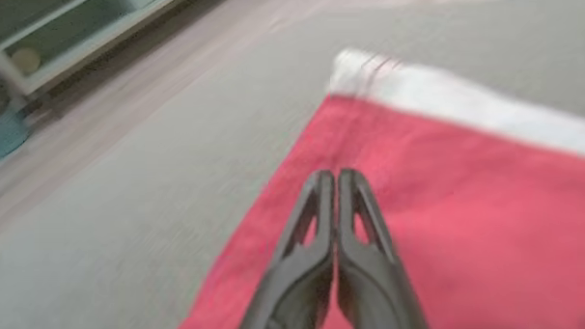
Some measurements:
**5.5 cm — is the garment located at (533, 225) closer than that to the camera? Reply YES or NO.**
NO

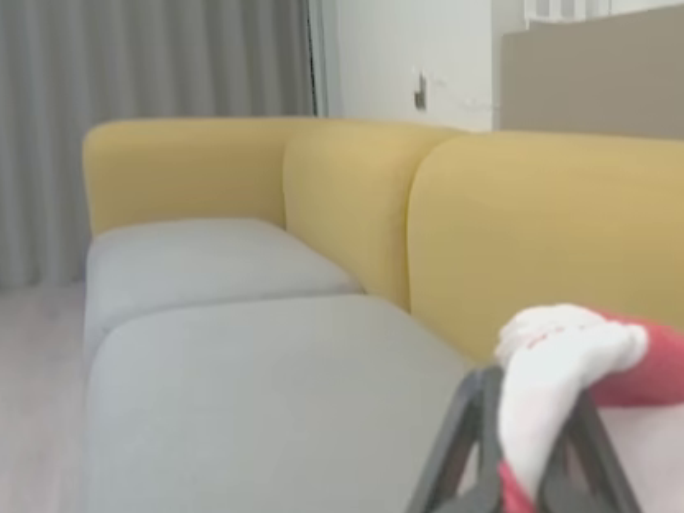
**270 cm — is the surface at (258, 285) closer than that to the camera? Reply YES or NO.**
YES

